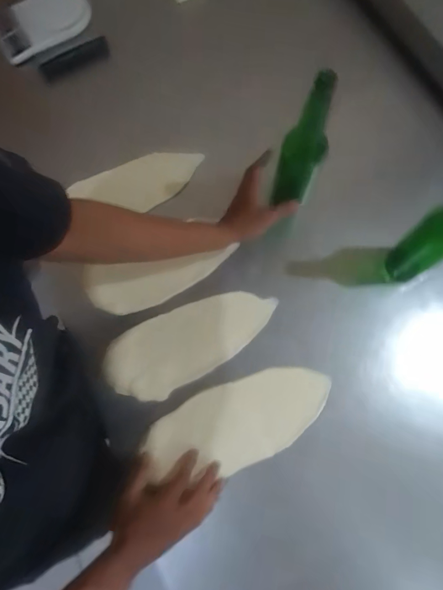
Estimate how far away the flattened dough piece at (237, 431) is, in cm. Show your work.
Edge pixels: (150, 465), (331, 381)
Physical span ≈ 32.7 cm
Span in the image = √((331 - 150)² + (465 - 381)²) = 200 px
Focal length ≈ 370 px
Distance from the camera = focal length × physical span / span in the image = 370 × 32.7 / 200 = 60.5 cm
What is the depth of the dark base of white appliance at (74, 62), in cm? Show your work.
Edge pixels: (40, 74), (108, 44)
Physical span ≈ 16.5 cm
Span in the image = √((108 - 40)² + (74 - 44)²) = 74 px
Distance from the camera = focal length × physical span / span in the image = 370 × 16.5 / 74 = 82.5 cm
